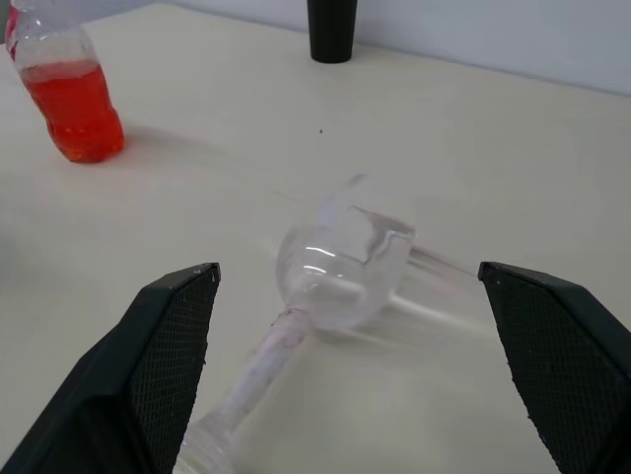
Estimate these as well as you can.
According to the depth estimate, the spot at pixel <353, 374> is 21.1 cm from the camera.
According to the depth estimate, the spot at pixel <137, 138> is 40.9 cm from the camera.
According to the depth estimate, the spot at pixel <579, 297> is 7.3 cm from the camera.
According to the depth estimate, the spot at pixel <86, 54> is 32.9 cm from the camera.
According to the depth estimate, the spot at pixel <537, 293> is 7.9 cm from the camera.
